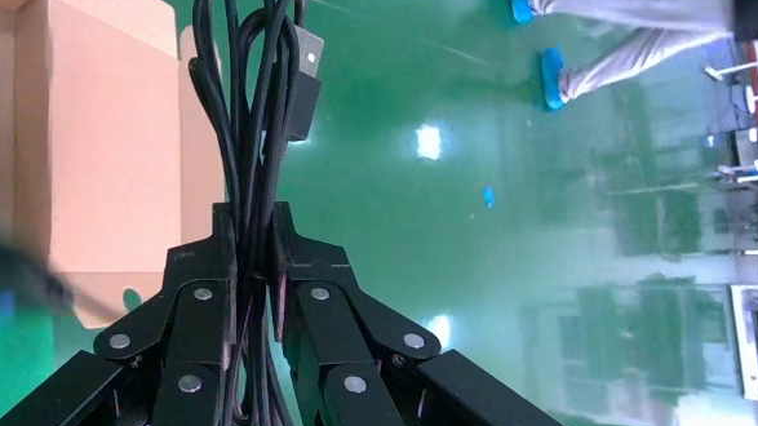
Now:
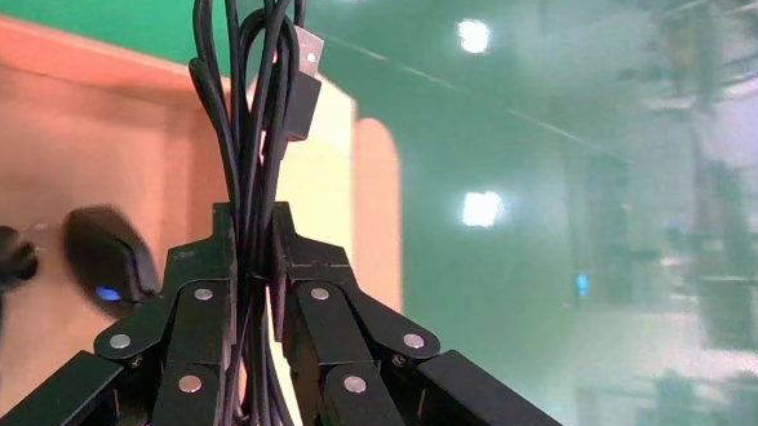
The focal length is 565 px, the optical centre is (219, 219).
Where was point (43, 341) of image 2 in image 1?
out of view
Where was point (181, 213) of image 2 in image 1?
[9, 98]
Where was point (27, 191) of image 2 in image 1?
out of view
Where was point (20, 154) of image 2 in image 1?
out of view
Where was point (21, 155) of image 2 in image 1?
out of view
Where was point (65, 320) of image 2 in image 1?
out of view
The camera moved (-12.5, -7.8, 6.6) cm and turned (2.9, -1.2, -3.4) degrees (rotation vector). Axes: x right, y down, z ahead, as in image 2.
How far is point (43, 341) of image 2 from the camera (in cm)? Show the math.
Match in image 1: out of view, so can't triangulate
Depth by eye: about 32.2 cm
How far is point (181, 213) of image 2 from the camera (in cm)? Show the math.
Match in image 1: (9, 98)
Lens distortion: small
Without the rotation = (9, 98) rotated by (-2.9, 1.2, 3.4) degrees = (31, 117)
Shift in x = 31 - 181 = -150 px
Pixels from centre = 31 - 219 = -188 px
Depth = (focal length * move right - pixels from centre * move ahead) / shift = (565 * (-12.5) - (-188) * 6.6) / (-150) = (-7062.5 - (-1240.8)) / (-150) = -5821.7 / (-150) = 38.8 cm
